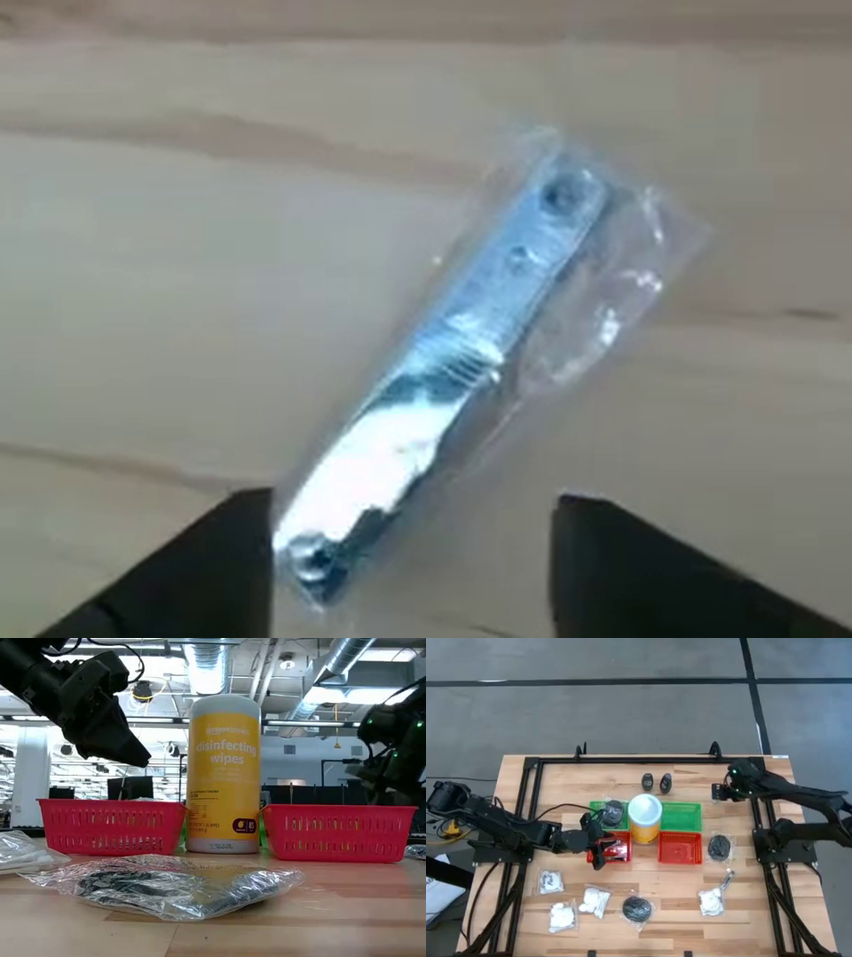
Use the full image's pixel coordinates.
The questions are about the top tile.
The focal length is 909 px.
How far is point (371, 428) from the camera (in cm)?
15.1
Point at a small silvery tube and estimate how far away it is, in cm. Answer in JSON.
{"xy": [455, 376], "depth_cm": 14.7}
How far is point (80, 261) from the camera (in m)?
0.17
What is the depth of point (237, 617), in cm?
8.1
